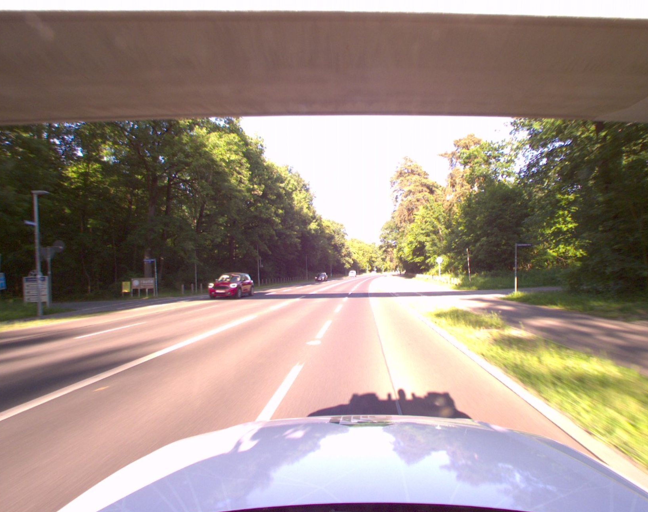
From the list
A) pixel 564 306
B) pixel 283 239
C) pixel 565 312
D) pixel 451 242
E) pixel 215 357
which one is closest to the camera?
pixel 215 357

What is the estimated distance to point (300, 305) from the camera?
18.3m

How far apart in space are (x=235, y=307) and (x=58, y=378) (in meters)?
11.9

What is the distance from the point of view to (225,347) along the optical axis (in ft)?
26.7

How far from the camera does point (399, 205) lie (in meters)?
71.8

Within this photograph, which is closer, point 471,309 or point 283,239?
point 471,309

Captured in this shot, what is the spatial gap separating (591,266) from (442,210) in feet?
136

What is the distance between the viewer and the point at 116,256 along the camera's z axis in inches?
1482

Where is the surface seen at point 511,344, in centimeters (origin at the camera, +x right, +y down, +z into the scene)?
(375, 173, 726)

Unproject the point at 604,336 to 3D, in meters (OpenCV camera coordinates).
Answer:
(6.15, 1.73, 7.81)

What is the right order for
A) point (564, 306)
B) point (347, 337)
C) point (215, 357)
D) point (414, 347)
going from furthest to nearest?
point (564, 306), point (347, 337), point (414, 347), point (215, 357)

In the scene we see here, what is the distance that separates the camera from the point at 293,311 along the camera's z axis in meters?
15.6

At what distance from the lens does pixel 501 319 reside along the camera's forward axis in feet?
36.2

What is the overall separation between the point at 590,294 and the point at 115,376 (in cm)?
1701

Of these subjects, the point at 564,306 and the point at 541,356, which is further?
the point at 564,306

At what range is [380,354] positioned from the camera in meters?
6.96

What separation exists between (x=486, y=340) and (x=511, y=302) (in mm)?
10058

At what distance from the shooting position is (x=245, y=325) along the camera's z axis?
38.4 feet

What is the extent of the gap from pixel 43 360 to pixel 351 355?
5543mm

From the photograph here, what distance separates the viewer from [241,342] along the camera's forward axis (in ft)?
28.5

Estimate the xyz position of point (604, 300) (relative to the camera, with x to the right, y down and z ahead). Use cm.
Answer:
(1043, 162, 1331)

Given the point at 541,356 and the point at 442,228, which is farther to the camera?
the point at 442,228

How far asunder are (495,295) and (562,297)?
7437 mm
